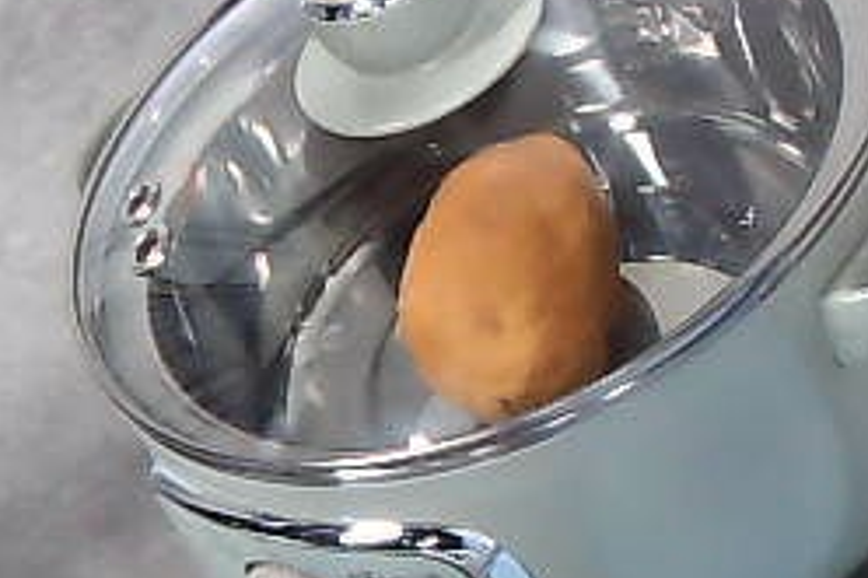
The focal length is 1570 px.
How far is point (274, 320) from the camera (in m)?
0.508
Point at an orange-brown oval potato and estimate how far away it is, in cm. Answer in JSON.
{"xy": [512, 253], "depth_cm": 44.1}
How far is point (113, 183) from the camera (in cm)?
47.9
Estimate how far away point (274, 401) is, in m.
0.502
